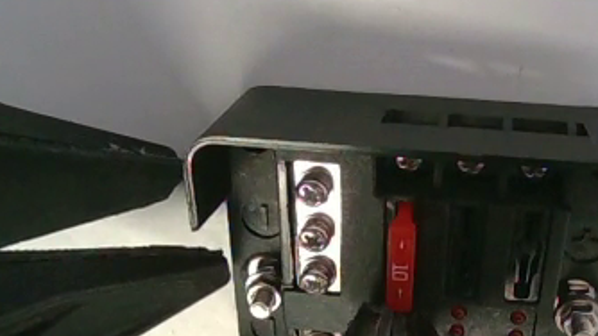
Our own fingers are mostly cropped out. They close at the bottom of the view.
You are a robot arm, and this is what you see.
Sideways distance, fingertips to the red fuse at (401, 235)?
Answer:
right 5 millimeters
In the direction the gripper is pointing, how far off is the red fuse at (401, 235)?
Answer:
5 millimeters
